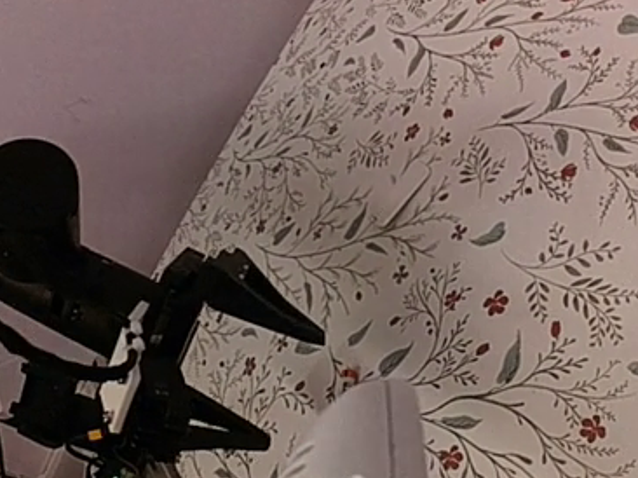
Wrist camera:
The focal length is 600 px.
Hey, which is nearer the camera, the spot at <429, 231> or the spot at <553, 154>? Going with the spot at <553, 154>.
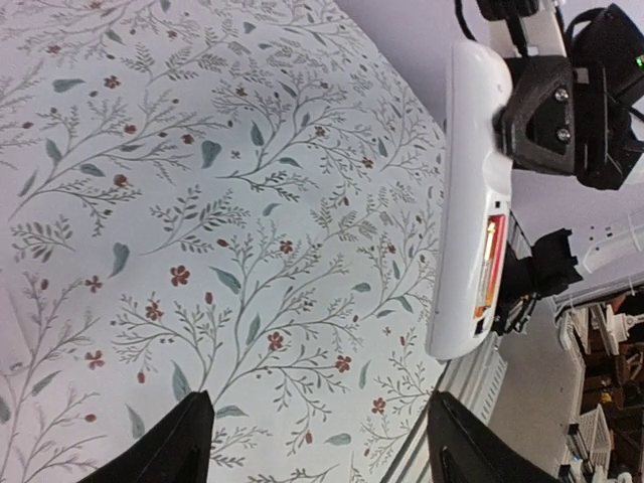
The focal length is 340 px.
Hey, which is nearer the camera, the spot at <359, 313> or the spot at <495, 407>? Going with the spot at <359, 313>.
